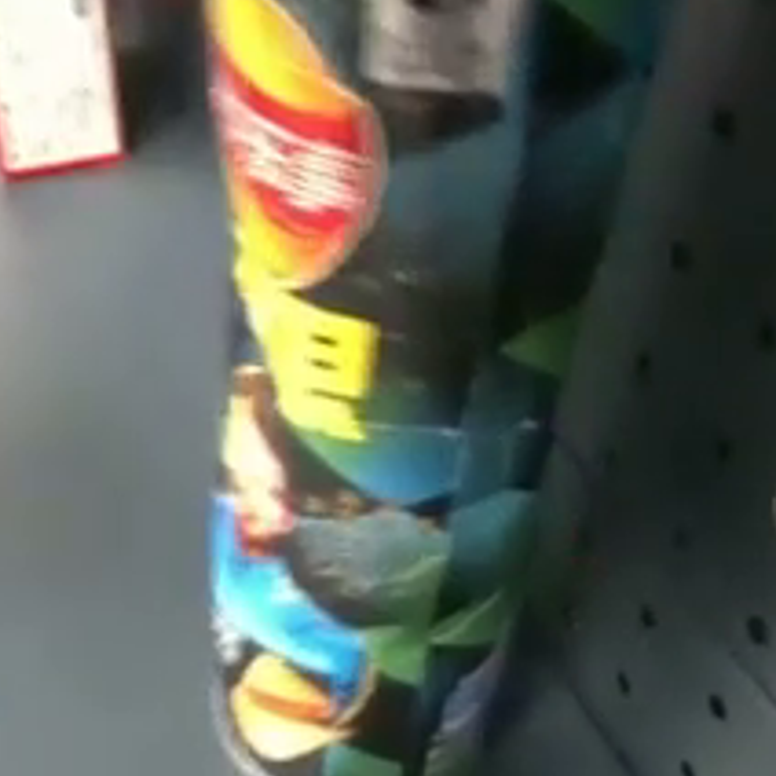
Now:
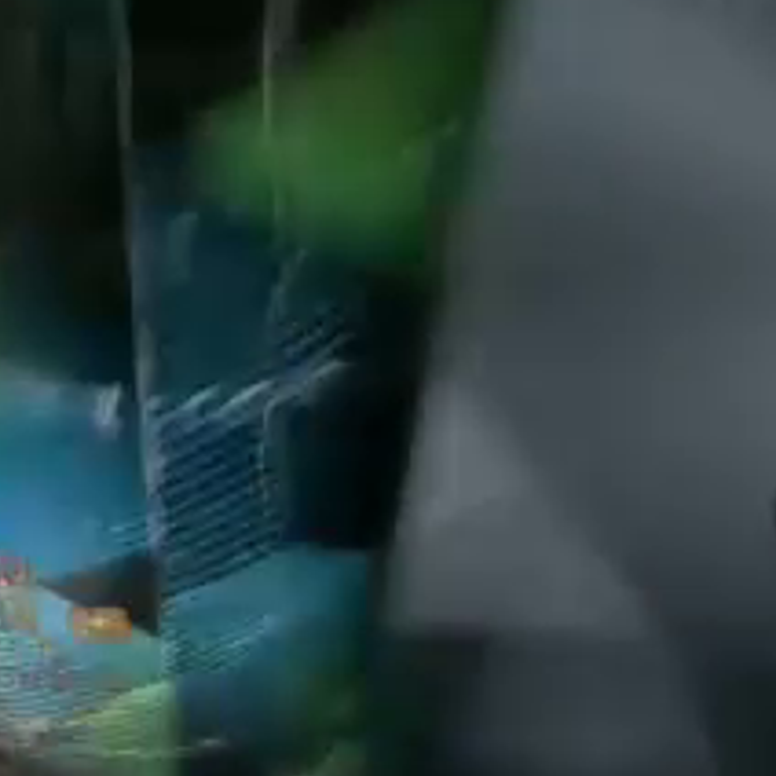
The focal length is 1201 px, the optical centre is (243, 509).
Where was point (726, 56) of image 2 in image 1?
hidden
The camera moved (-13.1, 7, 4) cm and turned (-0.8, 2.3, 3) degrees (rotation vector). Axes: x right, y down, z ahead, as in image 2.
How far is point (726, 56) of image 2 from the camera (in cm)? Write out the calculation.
In image 1: hidden, so can't triangulate
Depth by eye ≈ 35.0 cm
